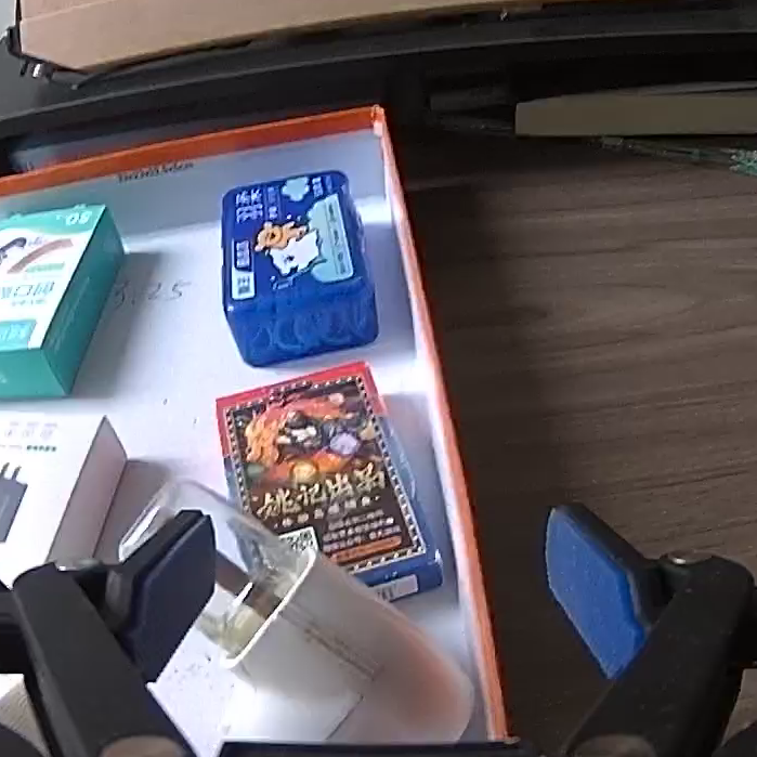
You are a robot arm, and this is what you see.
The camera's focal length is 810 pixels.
1. Which half of the photo would you search to find the teal carton at pixel 22,310, left or right?
Left
2. Would a gripper starting at the right edge of the image have more or less risk of hitting the teal carton at pixel 22,310 than one at the left edge?
Less
